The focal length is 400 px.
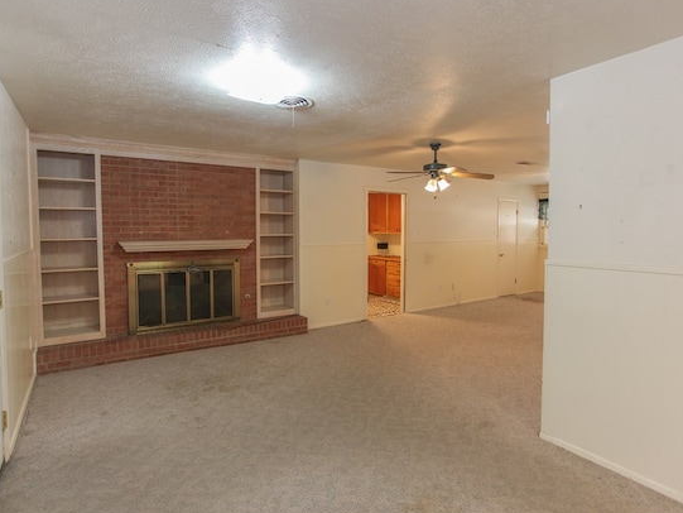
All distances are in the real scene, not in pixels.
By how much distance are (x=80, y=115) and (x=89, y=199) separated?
1.38 metres

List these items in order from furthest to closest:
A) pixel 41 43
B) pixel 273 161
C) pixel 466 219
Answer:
pixel 466 219 > pixel 273 161 > pixel 41 43

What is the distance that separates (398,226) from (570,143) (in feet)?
17.2

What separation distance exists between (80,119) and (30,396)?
2.33 metres

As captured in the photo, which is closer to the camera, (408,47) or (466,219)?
(408,47)

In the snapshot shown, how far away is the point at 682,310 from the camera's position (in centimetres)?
198

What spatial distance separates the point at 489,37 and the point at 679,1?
0.73 m

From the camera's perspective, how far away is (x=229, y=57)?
2.17 m

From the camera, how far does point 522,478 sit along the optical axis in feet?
7.20

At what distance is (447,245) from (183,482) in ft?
18.6

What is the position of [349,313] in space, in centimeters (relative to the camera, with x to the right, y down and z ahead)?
(11, 85, 591)

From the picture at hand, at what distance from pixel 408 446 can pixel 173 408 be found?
1.79 metres

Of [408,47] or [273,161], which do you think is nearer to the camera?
[408,47]

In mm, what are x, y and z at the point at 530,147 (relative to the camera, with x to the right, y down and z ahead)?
(2072, -1196, 4361)

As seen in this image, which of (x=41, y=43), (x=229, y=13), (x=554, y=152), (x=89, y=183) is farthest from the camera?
(x=89, y=183)

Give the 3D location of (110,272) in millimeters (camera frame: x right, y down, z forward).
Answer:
(-2530, 172, 4373)

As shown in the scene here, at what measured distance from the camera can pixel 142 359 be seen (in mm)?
4208

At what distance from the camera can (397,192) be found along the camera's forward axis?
6.25m

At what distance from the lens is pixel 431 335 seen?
5.16m

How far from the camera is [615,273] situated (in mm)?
2219

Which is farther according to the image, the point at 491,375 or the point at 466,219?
the point at 466,219

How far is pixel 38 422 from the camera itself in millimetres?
2820

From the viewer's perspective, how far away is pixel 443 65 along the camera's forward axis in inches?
88.8
